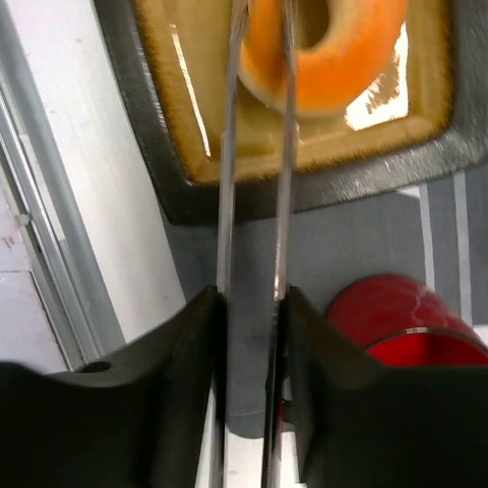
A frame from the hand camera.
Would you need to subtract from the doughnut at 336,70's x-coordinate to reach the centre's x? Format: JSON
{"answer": "yes"}

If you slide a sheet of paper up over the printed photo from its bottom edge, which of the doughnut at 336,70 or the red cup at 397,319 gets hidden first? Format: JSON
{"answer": "the red cup"}

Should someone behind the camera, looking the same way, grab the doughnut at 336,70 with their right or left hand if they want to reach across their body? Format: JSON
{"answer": "left"}

